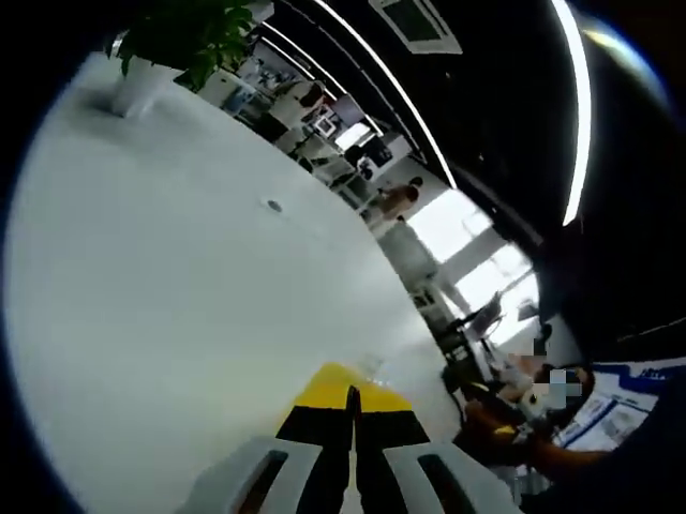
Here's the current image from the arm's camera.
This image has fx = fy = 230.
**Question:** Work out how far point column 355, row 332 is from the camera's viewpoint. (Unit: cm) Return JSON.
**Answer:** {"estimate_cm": 41.0}

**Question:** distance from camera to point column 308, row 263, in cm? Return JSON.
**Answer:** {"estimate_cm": 43.0}

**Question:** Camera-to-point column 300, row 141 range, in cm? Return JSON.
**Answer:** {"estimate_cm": 278.6}

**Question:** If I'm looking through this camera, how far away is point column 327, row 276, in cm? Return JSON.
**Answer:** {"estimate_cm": 45.9}

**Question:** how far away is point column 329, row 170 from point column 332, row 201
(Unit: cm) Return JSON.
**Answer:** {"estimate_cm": 183.2}

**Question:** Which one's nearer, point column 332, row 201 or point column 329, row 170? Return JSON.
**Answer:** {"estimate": "point column 332, row 201"}

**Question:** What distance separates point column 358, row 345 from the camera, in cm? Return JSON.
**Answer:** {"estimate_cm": 39.0}

